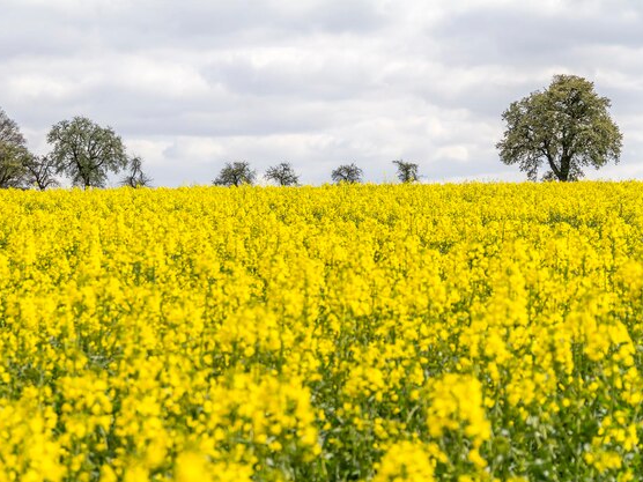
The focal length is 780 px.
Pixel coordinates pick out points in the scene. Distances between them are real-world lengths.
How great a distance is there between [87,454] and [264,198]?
79.7ft

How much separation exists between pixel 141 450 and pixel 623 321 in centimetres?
828

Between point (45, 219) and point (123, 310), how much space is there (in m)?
13.2

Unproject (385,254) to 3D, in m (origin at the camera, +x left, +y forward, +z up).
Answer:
(-1.50, 18.33, -0.33)

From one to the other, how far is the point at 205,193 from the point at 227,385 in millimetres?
26574

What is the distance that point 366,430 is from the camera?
775 centimetres

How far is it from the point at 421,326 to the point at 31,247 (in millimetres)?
9425

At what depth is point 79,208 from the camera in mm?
28301

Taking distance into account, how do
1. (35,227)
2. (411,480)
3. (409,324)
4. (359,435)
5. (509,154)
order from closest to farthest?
(411,480)
(359,435)
(409,324)
(35,227)
(509,154)

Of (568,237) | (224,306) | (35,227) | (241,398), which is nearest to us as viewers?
(241,398)

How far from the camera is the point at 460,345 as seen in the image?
10.4 metres

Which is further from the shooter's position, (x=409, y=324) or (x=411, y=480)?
(x=409, y=324)

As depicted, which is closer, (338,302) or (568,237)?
(338,302)

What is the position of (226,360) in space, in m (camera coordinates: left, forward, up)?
(1.12, 9.15, -1.40)

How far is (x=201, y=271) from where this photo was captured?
1351cm

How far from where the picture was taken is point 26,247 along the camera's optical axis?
16514mm

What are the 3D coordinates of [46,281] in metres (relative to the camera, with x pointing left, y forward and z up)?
(4.96, 14.04, -0.73)

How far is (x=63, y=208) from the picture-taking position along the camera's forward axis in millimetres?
28964

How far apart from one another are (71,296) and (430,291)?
4.75 metres

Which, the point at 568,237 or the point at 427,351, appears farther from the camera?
the point at 568,237

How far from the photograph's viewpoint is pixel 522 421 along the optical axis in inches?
307

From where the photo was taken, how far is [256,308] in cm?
789

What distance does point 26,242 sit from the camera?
17588mm
